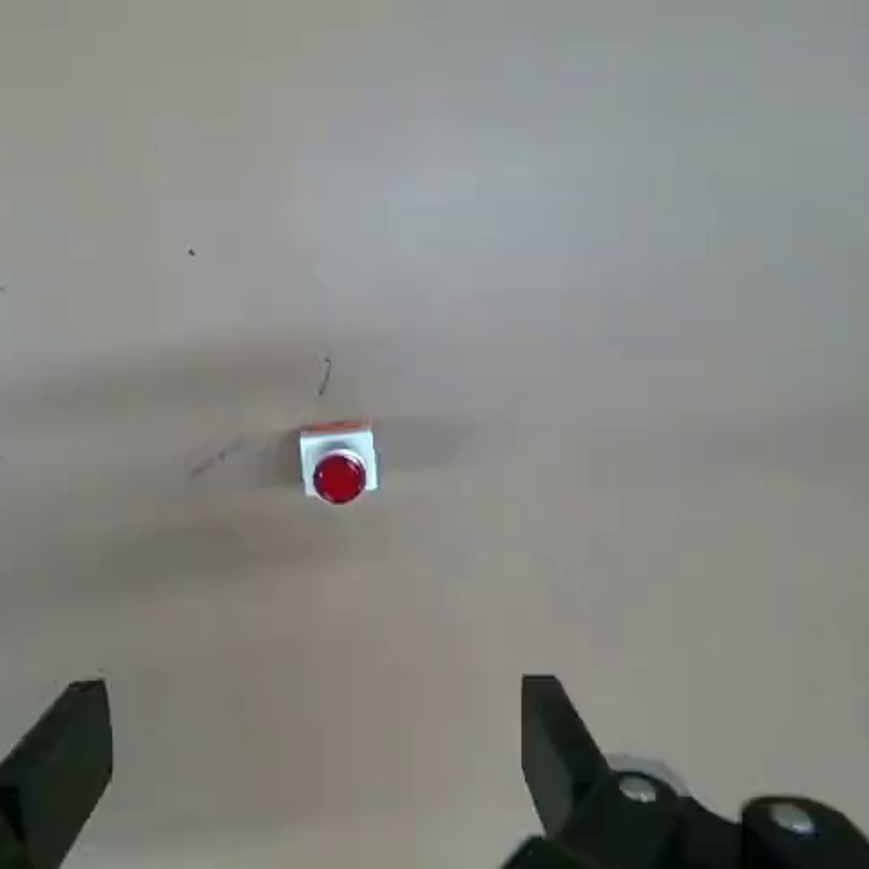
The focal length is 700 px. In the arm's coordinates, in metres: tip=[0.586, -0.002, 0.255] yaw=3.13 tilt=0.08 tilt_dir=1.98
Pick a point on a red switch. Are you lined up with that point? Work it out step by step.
Red switch: at (339, 475)
Where the gripper would land: (331, 487)
Gap right in the picture ≈ 0.004 m
Gap up in the picture ≈ 0.005 m
Picture right, in the arm's axes = (cos(yaw), sin(yaw)) = (cos(3.13), sin(3.13)) = (-1.000, 0.012)
Picture up, in the arm's axes = (-sin(yaw), cos(yaw)) = (-0.012, -1.000)
Move = gap right × picture right + gap up × picture up = 0.004 × (-1.000, 0.012) + 0.005 × (-0.012, -1.000) = (-0.004, -0.005) m
Goal = tip + move = (0.586, -0.002) + (-0.004, -0.005) = (0.582, -0.007) m
Length of the move = √((-0.004)² + (-0.005)²) = 0.006 m
Lined up (within 0.02 m)? 0.006 < 0.02, so yes
